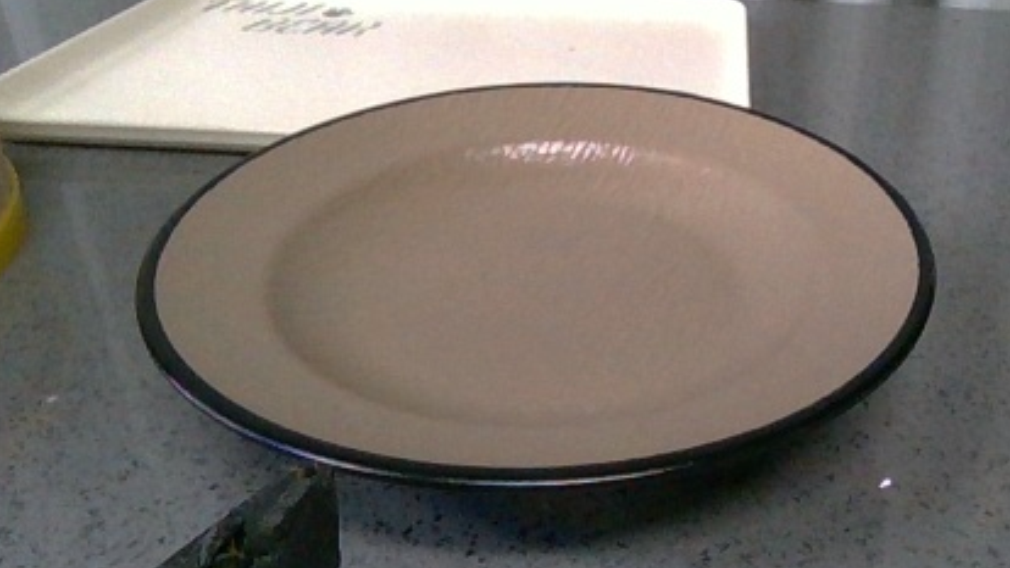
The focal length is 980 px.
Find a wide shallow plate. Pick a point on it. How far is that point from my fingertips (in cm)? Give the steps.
Where the fingertips would meet: at (711, 493), depth ≈ 10.0 cm
Wide shallow plate: at (523, 286), depth ≈ 32.6 cm
Ahead = object depth − fingertip depth = 32.6 − 10.0 = 22.6 cm
Right of the fingertips ≈ -4.5 cm
Down from the fingertips ≈ -1.9 cm
Distance = √(ahead² + right² + down²) = √(22.6² + (-4.5)² + (-1.9)²) = 23.1 cm
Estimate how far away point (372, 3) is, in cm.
66.3
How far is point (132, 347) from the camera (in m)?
0.32
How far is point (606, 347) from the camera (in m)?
0.30
